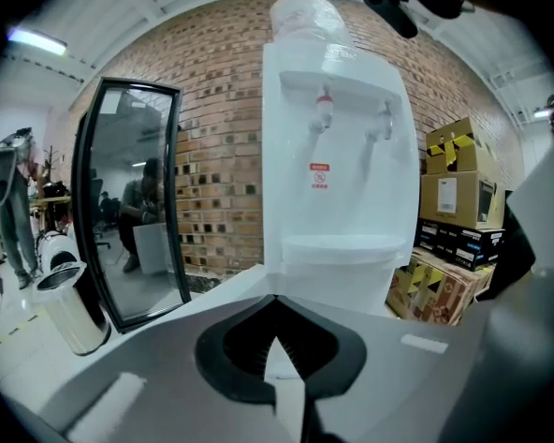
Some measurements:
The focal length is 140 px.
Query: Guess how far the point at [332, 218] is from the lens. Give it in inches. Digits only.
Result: 10
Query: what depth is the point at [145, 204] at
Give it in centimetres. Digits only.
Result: 43
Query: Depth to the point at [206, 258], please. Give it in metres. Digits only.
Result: 0.69
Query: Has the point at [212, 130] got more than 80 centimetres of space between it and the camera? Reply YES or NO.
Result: NO
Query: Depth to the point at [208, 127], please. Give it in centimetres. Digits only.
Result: 58
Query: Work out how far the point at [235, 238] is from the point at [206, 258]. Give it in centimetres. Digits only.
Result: 21
